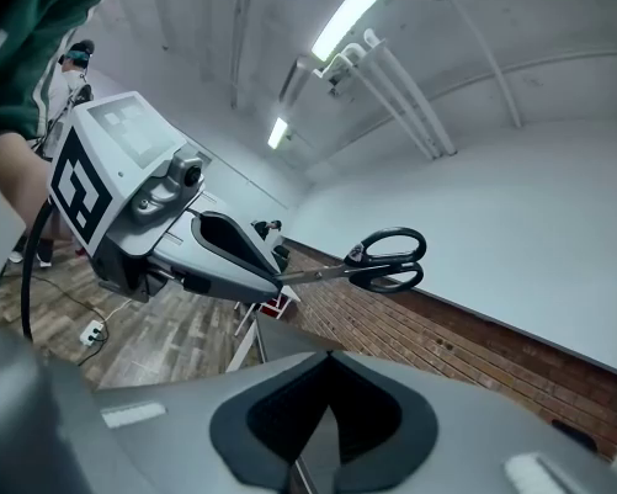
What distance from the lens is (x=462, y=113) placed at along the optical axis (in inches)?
51.36

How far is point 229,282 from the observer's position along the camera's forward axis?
0.458 feet

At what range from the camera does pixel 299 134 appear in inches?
130.09

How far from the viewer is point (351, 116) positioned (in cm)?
227.2

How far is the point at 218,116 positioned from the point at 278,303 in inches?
194.28

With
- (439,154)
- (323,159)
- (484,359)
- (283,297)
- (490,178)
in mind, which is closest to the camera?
(484,359)

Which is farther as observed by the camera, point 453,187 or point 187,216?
point 453,187

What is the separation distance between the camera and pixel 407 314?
1147 millimetres

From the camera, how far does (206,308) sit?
2286mm

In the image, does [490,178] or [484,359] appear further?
[490,178]

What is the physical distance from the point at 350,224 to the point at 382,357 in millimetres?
1559

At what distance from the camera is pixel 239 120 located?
14.310ft

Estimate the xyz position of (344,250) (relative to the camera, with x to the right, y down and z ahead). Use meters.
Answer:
(0.395, 0.039, 2.046)

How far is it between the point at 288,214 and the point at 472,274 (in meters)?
4.509

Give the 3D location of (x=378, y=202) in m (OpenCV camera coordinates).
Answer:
(0.784, -0.515, 2.003)

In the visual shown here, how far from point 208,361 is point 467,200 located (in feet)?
8.193

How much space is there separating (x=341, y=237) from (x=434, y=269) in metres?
1.322

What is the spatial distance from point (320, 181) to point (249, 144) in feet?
6.880

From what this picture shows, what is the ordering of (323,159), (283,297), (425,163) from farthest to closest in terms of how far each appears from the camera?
(323,159) > (283,297) > (425,163)

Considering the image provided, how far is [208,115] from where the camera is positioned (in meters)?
4.152

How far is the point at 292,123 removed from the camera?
3032 mm

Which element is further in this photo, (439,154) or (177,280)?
(439,154)

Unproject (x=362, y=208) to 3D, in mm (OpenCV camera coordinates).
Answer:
(661, -481, 2231)
